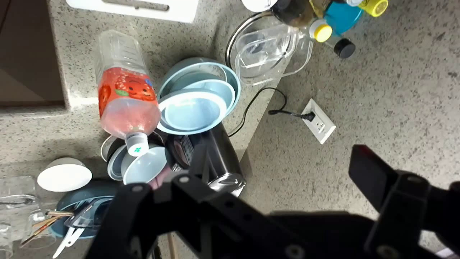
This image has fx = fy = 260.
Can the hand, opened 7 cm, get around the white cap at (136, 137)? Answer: yes
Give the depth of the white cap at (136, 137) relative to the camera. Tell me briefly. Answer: Around 39.8 cm.
